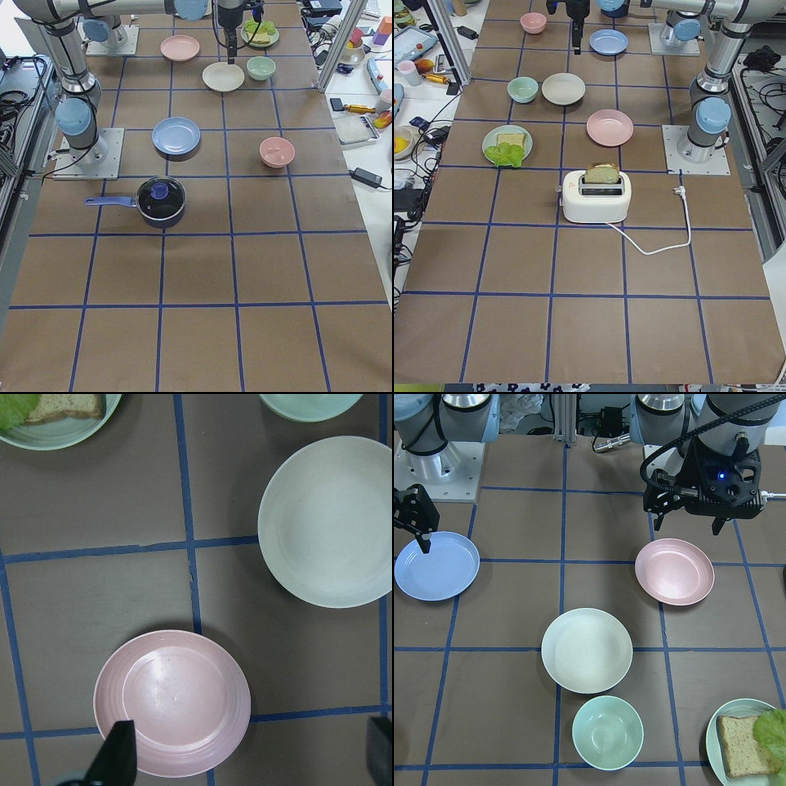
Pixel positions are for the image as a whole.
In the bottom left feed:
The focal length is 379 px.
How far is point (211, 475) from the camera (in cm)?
46.7
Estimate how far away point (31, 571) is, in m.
0.48
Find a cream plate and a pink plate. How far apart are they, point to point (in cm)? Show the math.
Cream plate: pixel (342, 521), depth ≈ 47.1 cm
Pink plate: pixel (171, 701), depth ≈ 51.2 cm
Offset in the image plane ≈ 32.1 cm
Depth offset = 51.2 - 47.1 = 4.1 cm
Total distance = √(offset in the image plane² + depth offset²) = √(32.1² + 4.1²) = 32.4 cm
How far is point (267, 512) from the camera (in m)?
0.46
